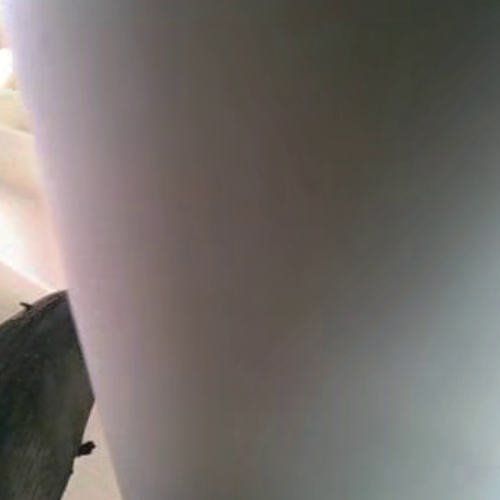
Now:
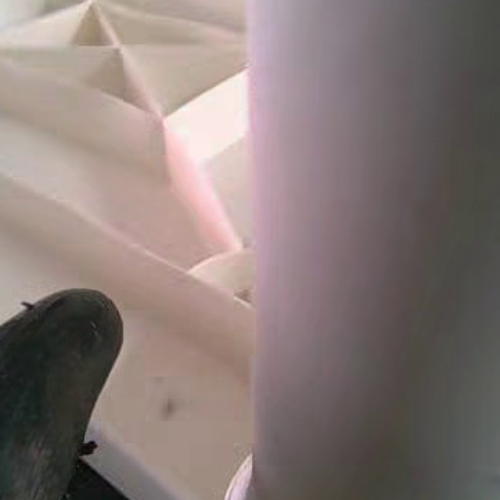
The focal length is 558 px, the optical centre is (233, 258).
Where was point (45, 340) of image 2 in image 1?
on the gripper
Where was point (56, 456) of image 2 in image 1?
on the gripper
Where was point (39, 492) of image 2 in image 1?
on the gripper
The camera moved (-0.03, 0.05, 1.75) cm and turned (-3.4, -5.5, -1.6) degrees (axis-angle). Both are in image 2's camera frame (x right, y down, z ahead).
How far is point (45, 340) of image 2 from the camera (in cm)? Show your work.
Match in image 1: it moves with the camera, so can't triangulate
Depth: about 7.5 cm
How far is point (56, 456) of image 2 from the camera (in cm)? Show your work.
Match in image 1: it moves with the camera, so can't triangulate
Depth: about 6.9 cm
